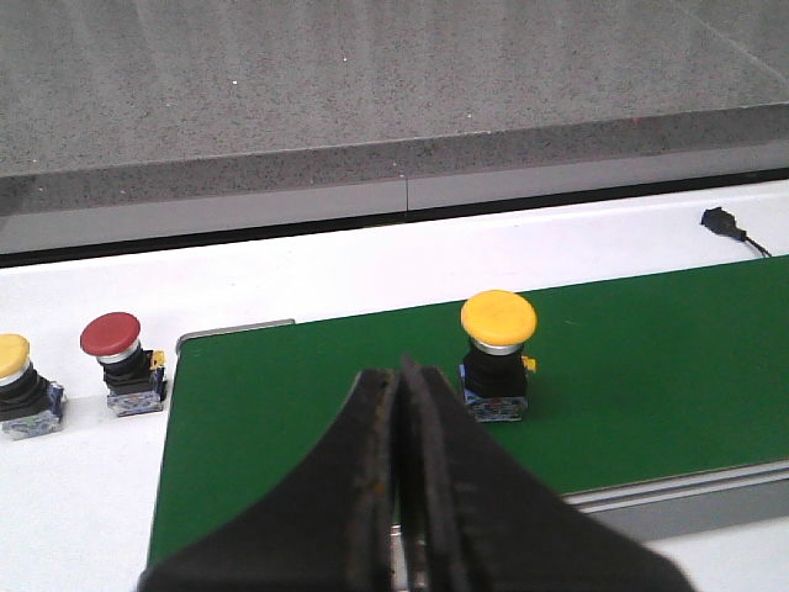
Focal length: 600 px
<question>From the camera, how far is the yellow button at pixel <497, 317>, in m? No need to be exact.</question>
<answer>0.32</answer>
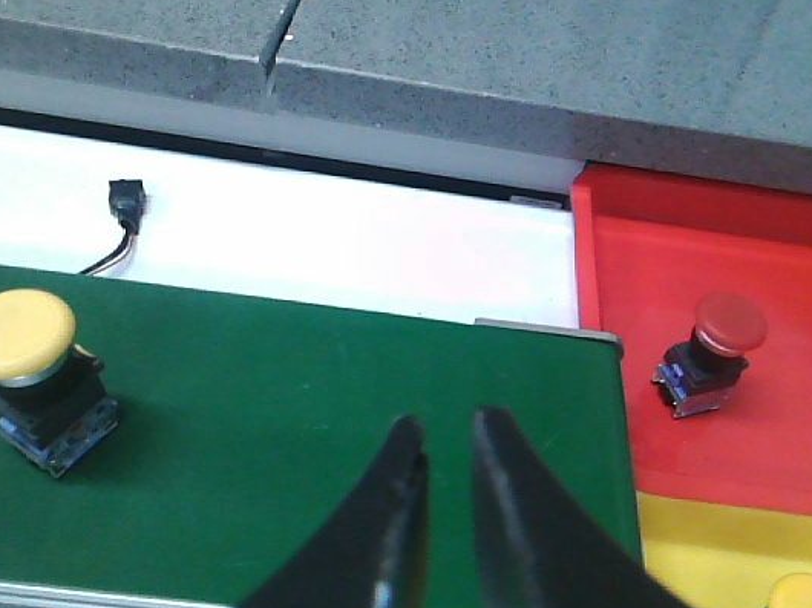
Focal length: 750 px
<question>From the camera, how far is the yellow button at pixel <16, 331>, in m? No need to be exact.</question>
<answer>0.26</answer>
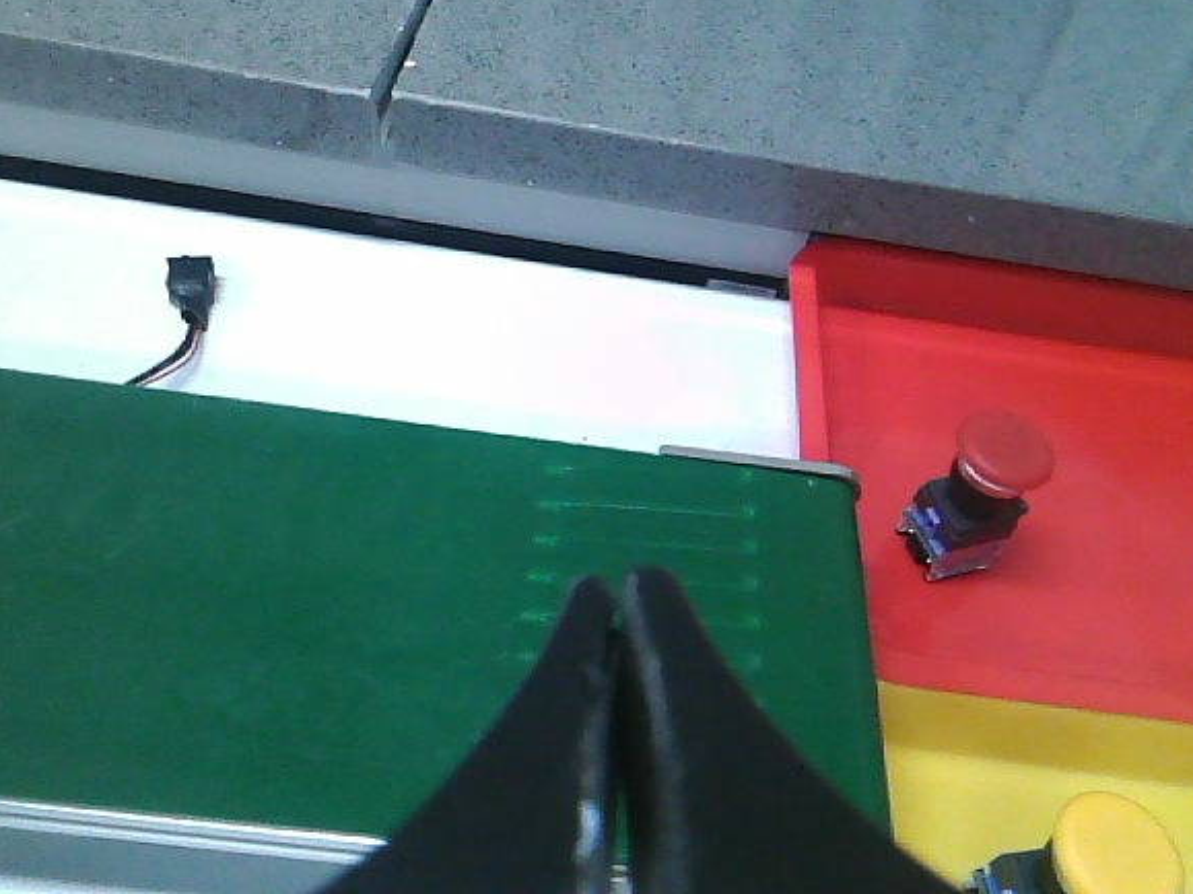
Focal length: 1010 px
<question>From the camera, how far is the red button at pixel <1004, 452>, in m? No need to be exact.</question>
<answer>0.40</answer>
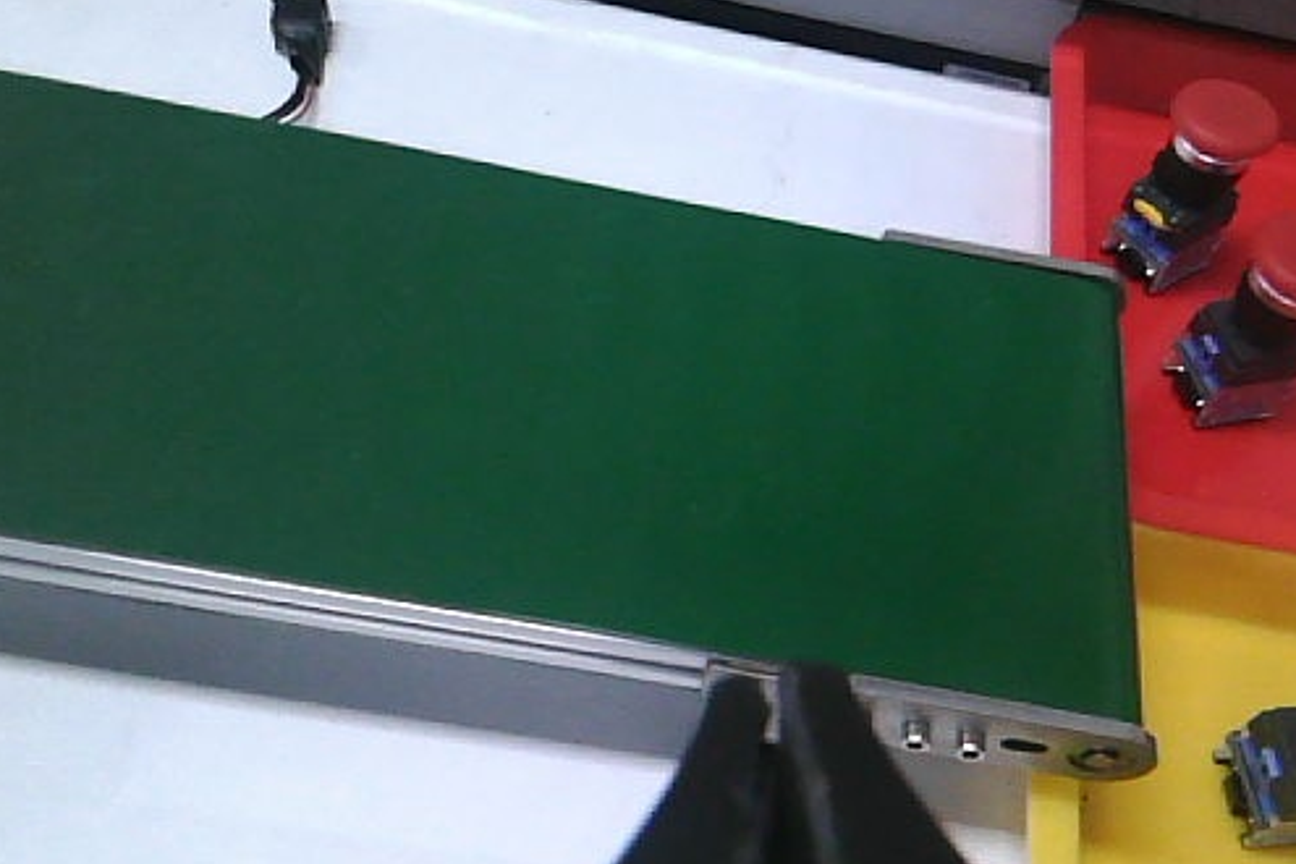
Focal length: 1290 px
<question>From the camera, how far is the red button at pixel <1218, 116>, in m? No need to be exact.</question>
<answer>0.44</answer>
